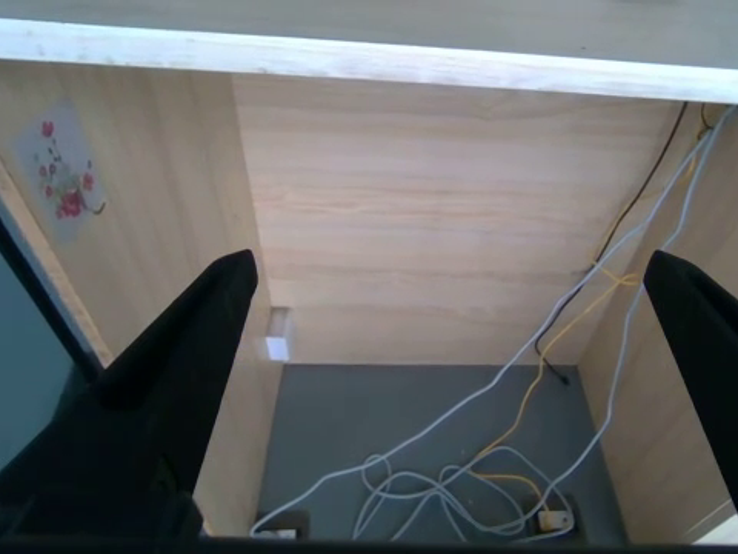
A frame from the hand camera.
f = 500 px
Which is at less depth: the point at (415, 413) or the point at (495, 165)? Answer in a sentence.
The point at (415, 413) and the point at (495, 165) differ in depth, and the closer of them is the point at (495, 165).
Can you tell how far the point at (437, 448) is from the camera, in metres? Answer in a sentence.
The point at (437, 448) appears at a camera distance of 1.157 meters.
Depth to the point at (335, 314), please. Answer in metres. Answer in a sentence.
The point at (335, 314) sits 1.169 meters from the camera.
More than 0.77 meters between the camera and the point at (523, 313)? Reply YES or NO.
YES
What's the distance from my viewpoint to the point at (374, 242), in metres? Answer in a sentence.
The point at (374, 242) sits 1.018 meters from the camera.
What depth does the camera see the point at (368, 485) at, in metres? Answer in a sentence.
The point at (368, 485) has a depth from the camera of 1.110 meters.
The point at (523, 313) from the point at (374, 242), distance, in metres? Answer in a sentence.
The segment joining the point at (523, 313) and the point at (374, 242) has a length of 0.410 meters.
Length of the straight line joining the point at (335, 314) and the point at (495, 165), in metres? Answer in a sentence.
The point at (495, 165) lies at a distance from the point at (335, 314) of about 0.494 meters.
